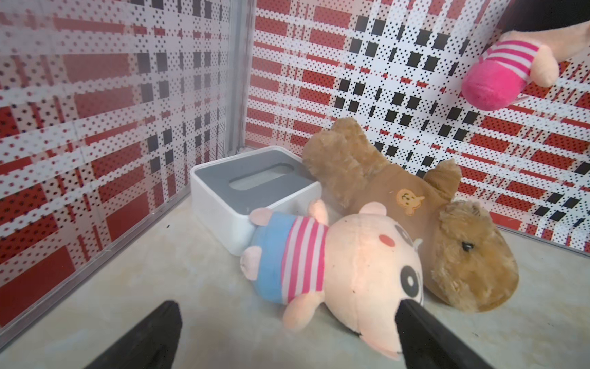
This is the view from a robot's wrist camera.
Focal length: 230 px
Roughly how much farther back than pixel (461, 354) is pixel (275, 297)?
6.0 inches
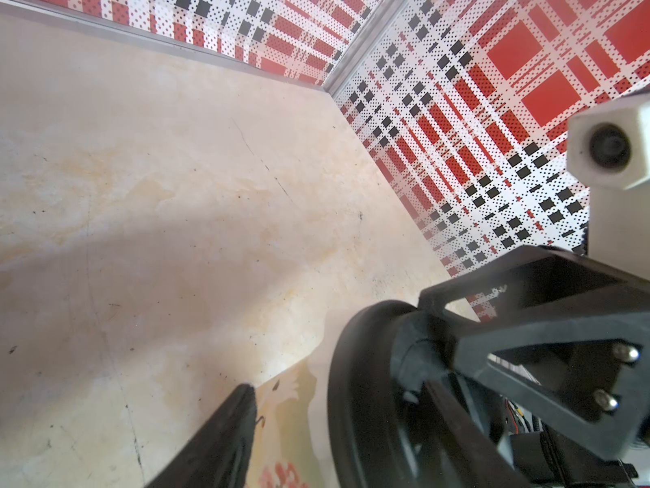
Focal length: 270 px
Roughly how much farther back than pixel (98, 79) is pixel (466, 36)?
10.9 inches
